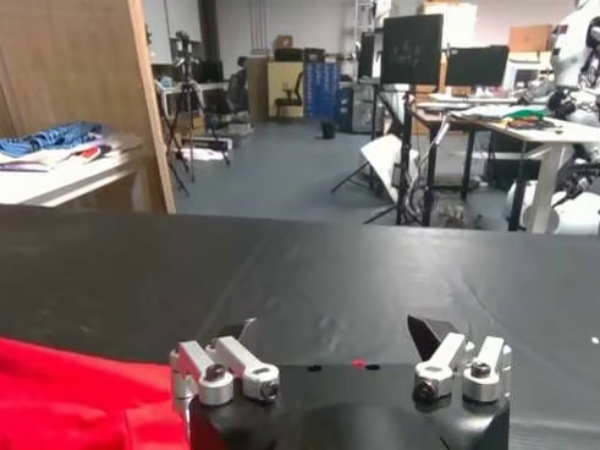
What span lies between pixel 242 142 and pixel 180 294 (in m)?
5.391

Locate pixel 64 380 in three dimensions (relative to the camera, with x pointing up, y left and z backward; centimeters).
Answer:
(-11.1, 16.7, -28.8)

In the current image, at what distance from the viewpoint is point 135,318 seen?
0.393 m

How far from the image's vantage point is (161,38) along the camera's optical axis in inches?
243.58

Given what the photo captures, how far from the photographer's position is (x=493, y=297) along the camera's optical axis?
1.346 feet

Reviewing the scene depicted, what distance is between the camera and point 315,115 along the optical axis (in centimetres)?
739.4

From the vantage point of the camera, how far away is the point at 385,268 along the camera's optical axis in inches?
18.68

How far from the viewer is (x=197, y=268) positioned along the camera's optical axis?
487mm

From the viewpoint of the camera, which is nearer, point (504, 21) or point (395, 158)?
point (395, 158)

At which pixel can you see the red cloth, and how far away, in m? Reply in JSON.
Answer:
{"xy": [33, 393], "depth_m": 0.282}

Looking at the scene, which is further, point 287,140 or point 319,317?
point 287,140

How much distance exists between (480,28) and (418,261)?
7.213 metres

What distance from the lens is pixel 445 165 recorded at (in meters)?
3.953

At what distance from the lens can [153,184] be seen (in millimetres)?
1263

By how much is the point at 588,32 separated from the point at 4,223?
272.3 centimetres

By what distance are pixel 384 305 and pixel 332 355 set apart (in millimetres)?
93

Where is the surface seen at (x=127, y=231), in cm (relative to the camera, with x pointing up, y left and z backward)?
(-1.0, 25.2, -59.7)

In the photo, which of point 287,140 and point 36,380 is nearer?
point 36,380
